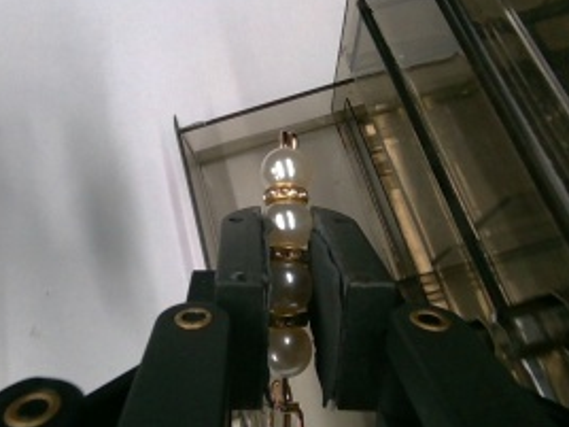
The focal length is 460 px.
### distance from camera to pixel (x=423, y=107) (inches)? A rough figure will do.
Looks like 5 inches.

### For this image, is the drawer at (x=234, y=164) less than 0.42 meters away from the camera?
Yes.

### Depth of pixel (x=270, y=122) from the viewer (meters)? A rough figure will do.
Somewhere near 0.19 meters.

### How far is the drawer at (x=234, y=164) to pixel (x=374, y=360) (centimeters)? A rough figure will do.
Around 13 centimeters.

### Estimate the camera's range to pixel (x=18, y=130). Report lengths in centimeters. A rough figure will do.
Close to 21 centimeters.

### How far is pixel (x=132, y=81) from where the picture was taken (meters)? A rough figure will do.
0.21 meters, roughly.

